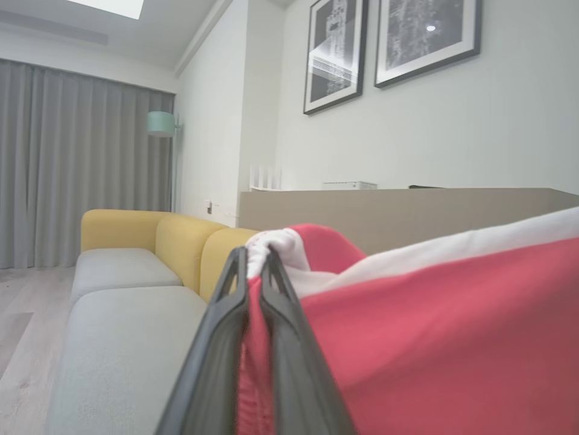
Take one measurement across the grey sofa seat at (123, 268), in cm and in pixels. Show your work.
Physical span ~ 58.1 cm
Endpoints: (74, 278), (162, 262)
Apparent span = sqrt((162 - 74)**2 + (278 - 262)**2) = 89 px
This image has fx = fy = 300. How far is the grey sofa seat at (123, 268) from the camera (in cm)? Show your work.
Distance = focal length * physical span / apparent span = 300 * 58.1 / 89 = 195.8 cm
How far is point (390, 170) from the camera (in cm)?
123.8
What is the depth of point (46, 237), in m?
3.10
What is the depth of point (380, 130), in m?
1.28
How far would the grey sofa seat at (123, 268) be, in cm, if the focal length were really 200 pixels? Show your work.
Distance = focal length * physical span / apparent span = 200 * 58.1 / 89 = 130.6 cm
